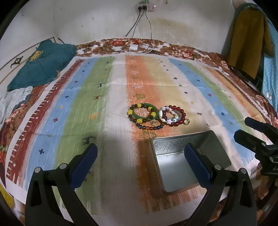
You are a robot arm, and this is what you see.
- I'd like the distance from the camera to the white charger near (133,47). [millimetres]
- about 802 millimetres
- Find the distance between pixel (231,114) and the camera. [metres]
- about 0.34 metres
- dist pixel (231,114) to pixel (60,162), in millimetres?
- about 605 millimetres
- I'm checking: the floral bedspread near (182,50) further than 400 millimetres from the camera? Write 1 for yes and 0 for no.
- 1
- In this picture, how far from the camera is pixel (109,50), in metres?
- about 0.74 metres
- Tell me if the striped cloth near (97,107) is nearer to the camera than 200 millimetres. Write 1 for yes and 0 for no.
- 0
